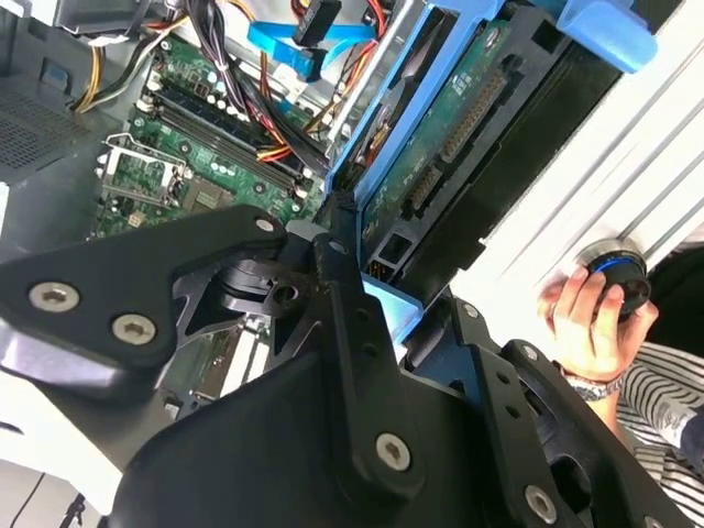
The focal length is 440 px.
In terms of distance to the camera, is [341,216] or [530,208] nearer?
[341,216]

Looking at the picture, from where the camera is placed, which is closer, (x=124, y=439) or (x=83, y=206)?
(x=124, y=439)

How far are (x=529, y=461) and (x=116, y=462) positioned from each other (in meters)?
0.06

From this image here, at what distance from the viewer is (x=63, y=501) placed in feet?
4.26

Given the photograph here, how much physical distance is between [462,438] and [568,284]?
0.42 meters

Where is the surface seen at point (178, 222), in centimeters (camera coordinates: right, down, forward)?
(-3.6, -0.8, 9.2)

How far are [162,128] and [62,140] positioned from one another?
0.08 metres

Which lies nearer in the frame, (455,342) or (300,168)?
(455,342)

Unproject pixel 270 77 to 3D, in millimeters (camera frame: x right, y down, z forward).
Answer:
(-61, -141, 333)

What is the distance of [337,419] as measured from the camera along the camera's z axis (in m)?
0.07

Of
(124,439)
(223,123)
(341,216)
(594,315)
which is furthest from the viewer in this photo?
(594,315)

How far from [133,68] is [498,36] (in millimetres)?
353

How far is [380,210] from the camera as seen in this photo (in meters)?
0.14

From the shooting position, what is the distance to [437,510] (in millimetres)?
64

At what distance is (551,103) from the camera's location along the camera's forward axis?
0.326ft

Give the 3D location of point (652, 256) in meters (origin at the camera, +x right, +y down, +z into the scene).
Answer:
(0.323, -0.006, 0.460)

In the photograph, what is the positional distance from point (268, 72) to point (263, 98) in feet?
0.16

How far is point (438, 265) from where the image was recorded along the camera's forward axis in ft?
0.41

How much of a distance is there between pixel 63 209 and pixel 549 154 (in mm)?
387

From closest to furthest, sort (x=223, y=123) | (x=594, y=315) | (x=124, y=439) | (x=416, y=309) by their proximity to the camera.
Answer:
(x=124, y=439) → (x=416, y=309) → (x=223, y=123) → (x=594, y=315)

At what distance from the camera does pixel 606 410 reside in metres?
0.50

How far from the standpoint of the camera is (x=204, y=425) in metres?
0.06

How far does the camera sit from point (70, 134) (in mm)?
341
